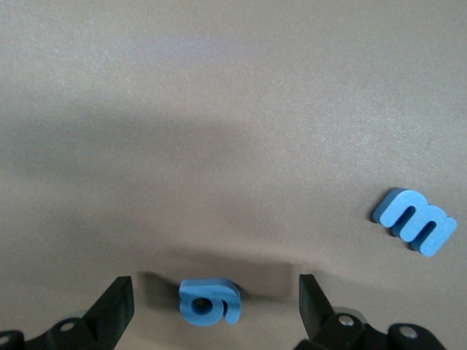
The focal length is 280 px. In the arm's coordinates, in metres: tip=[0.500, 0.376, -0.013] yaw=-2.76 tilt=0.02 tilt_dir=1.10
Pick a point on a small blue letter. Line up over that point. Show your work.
Small blue letter: at (210, 301)
Spot straight below the gripper: (216, 278)
Error right in the picture ≈ -0.003 m
Error up in the picture ≈ -0.007 m
Picture right, in the arm's axes = (cos(yaw), sin(yaw)) = (cos(-2.76), sin(-2.76)) = (-0.928, -0.372)
Picture up, in the arm's axes = (-sin(yaw), cos(yaw)) = (0.372, -0.928)
Move = error right × picture right + error up × picture up = -0.003 × (-0.928, -0.372) + (-0.007) × (0.372, -0.928) = (0.000, 0.008) m
Target = tip + move = (0.500, 0.376) + (0.000, 0.008) = (0.500, 0.384) m
Distance to move = √(0.000² + 0.008²) = 0.008 m
Already lined up (within 0.02 m)? 0.008 < 0.02, so yes
